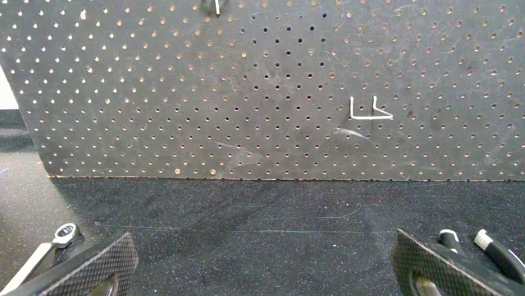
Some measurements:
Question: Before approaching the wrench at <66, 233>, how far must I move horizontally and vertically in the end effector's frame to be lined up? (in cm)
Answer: Left: 23.2 centimetres, then down: 15.1 centimetres.

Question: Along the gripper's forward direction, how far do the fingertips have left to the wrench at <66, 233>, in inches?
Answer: 5.7 inches.

